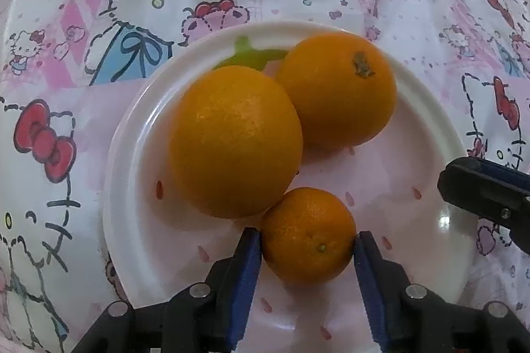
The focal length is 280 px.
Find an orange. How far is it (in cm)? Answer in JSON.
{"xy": [236, 129], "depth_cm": 9.4}
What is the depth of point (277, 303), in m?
0.13
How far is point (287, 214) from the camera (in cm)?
11.4
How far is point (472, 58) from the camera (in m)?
0.19
